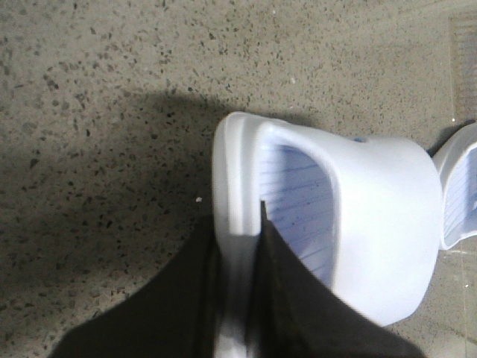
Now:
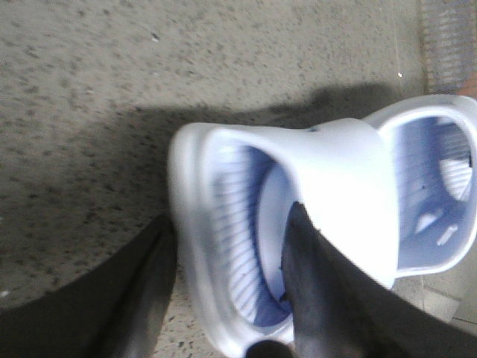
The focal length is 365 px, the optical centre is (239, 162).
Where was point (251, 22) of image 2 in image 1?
[350, 71]
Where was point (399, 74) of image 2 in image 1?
[453, 120]
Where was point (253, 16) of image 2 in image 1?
[352, 67]
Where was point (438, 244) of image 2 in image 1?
out of view
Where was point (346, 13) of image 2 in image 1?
[415, 66]
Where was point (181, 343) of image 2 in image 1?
hidden
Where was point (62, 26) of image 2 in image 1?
[245, 71]
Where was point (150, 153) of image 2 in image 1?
hidden
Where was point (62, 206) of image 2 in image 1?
hidden
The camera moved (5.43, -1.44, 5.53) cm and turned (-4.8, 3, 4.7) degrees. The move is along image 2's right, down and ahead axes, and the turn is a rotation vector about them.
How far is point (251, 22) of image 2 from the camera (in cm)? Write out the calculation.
In image 1: (350, 71)
Lens distortion: small
Corrected for the turn = (350, 71) rotated by (4.8, -3, -4.7) degrees = (323, 31)
Parallax in x = 323 - 251 = 72 px
Pixels from centre = 323 - 239 = 84 px
Depth = (focal length * move right - pixels from centre * move ahead) / parallax = (365 * 5.43 - 84 * 5.53) / 72 = (1981.95 - 464.52) / 72 = 1517.43 / 72 = 21.1 cm
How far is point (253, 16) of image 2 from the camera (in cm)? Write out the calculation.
In image 1: (352, 67)
Lens distortion: small
Corrected for the turn = (352, 67) rotated by (4.8, -3, -4.7) degrees = (325, 27)
Parallax in x = 325 - 253 = 72 px
Pixels from centre = 325 - 239 = 86 px
Depth = (focal length * move right - pixels from centre * move ahead) / parallax = (365 * 5.43 - 86 * 5.53) / 72 = (1981.95 - 475.58) / 72 = 1506.37 / 72 = 20.9 cm
